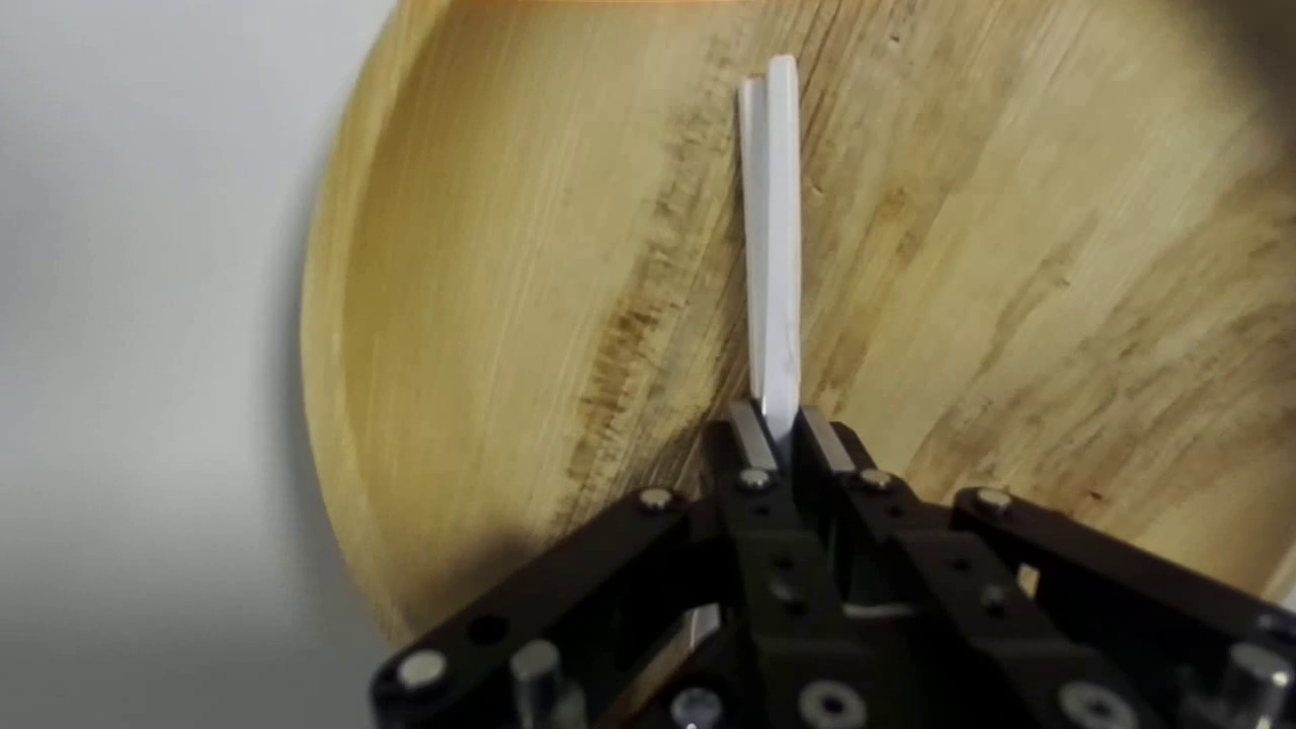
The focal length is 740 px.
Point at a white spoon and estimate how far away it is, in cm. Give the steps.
Pixel: (780, 242)
Opposite edges: (767, 63), (779, 445)
Apparent span = √((779 − 767)² + (445 − 63)²) = 382 px
Physical span ≈ 8.3 cm
Distance from the camera = focal length × physical span / apparent span = 740 × 8.3 / 382 = 16.1 cm
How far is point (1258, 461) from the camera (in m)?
0.20
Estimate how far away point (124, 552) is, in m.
0.19
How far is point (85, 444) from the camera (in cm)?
18.4
